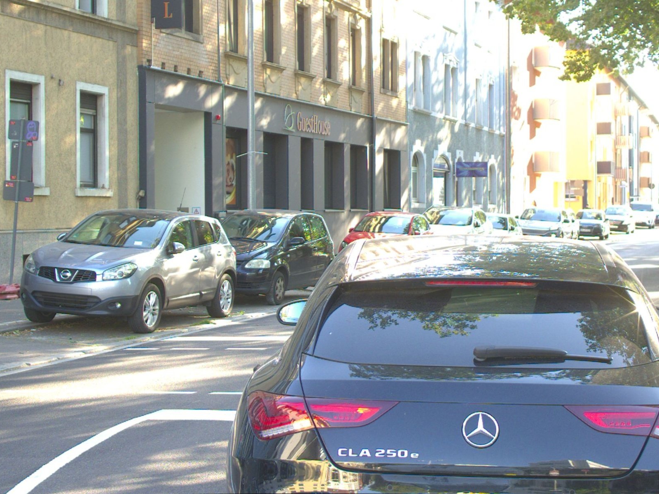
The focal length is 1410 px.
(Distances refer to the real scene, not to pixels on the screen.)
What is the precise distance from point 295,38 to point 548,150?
39.4m

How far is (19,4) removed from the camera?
2401 cm

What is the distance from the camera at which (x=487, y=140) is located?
6067cm

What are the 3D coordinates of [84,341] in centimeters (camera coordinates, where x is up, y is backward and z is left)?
(-117, -1738, 303)

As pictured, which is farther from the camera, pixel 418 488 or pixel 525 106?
pixel 525 106

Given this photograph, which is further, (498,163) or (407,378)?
(498,163)

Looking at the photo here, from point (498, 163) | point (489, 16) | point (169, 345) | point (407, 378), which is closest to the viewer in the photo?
point (407, 378)

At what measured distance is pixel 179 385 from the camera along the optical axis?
1307cm

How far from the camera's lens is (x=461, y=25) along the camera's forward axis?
55414 millimetres

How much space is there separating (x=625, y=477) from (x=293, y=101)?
108 feet

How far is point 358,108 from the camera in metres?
42.4

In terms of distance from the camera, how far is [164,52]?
2911cm

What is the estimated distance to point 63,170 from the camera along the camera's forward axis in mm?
25383

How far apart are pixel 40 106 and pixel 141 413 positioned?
585 inches

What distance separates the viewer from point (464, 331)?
473cm

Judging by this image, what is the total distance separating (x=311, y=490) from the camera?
439 cm

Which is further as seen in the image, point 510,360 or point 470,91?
point 470,91

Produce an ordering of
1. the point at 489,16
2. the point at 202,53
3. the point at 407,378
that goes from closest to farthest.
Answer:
the point at 407,378
the point at 202,53
the point at 489,16

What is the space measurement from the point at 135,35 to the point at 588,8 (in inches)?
882

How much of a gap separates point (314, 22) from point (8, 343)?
2367 cm

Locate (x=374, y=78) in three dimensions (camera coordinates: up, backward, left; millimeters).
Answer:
(5250, -44086, -1411)

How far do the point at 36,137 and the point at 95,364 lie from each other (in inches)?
344

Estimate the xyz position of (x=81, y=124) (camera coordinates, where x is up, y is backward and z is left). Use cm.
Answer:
(225, -2602, 459)
